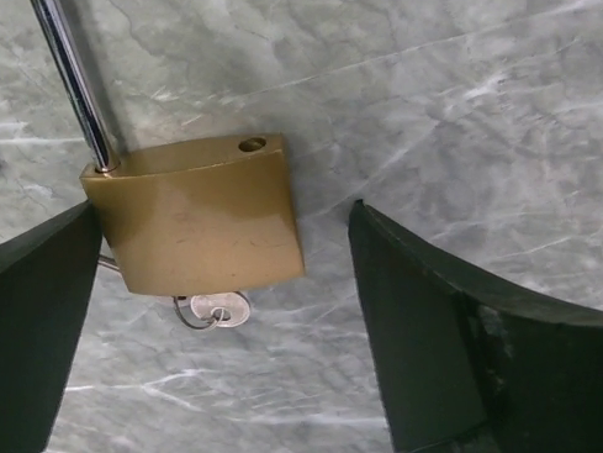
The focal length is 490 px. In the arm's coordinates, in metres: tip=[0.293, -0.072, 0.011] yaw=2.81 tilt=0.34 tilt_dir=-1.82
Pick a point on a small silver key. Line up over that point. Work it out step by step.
Small silver key: at (212, 310)
Where the gripper would land: (222, 216)
Gap right in the image ~ -0.003 m
Gap up in the image ~ -0.039 m
Image right, in the arm's axes = (cos(yaw), sin(yaw)) = (cos(2.81), sin(2.81)) = (-0.946, 0.326)
Image up, in the arm's axes = (-sin(yaw), cos(yaw)) = (-0.326, -0.946)
Move = gap right * image right + gap up * image up = -0.003 * (-0.946, 0.326) + (-0.039) * (-0.326, -0.946) = (0.016, 0.036) m
New position = tip + move = (0.293, -0.072) + (0.016, 0.036) = (0.309, -0.036) m
Distance to move = sqrt(0.016**2 + 0.036**2) = 0.039 m
Lined up before moving (within 0.02 m)? 0.039 >= 0.02, so no
